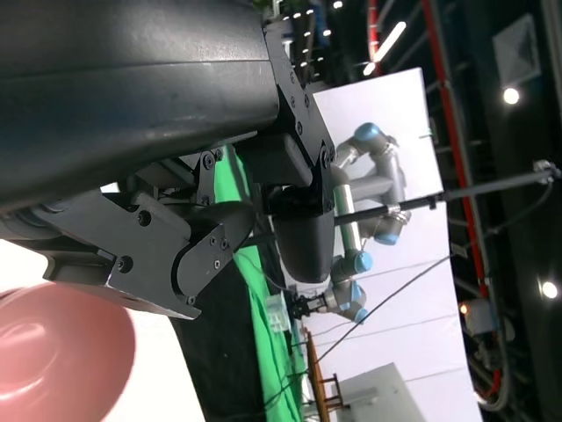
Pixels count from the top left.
**Question:** checking depth order, the point at 310,329 or the point at 473,64 nearer the camera?
**Answer:** the point at 310,329

**Question:** Give the pixel coordinates of the pink bowl.
**Answer:** 53,352

**Question:** So how far away from us is the point at 365,190 in this picture? A rough figure will do.
**Answer:** around 1.9m

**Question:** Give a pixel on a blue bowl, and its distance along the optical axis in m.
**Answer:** not in this picture

